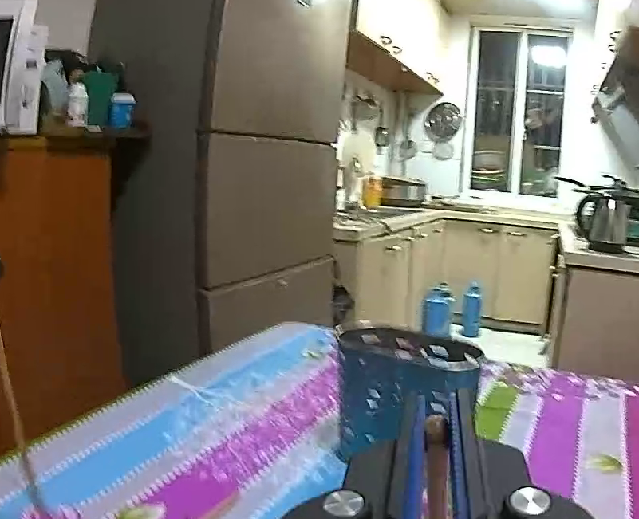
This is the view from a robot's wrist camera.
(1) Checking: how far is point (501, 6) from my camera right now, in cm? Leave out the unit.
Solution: 307.2
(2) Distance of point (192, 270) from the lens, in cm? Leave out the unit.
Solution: 112.1
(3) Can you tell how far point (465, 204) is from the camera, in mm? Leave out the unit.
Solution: 3406
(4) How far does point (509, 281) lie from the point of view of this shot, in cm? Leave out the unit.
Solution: 307.1
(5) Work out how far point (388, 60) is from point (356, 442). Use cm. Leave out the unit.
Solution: 244.9
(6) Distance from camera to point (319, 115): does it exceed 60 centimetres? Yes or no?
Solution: yes
